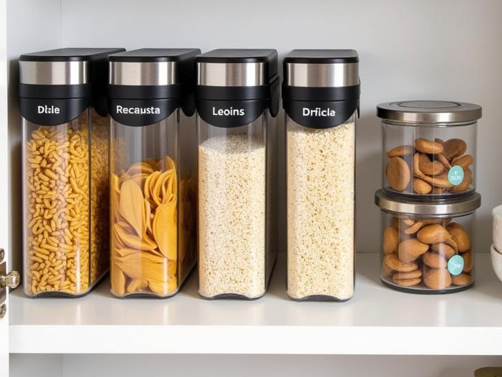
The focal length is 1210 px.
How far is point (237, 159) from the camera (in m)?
1.278
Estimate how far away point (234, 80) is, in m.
1.266
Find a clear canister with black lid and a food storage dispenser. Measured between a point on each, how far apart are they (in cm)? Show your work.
Clear canister with black lid: at (238, 170), depth ≈ 127.9 cm
Food storage dispenser: at (152, 169), depth ≈ 129.3 cm
Gap in the image plane ≈ 9.3 cm
Depth gap = 129.3 - 127.9 = 1.4 cm
Distance = √(gap in the image plane² + depth gap²) = √(9.3² + 1.4²) = 9.4 cm
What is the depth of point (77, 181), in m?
1.286
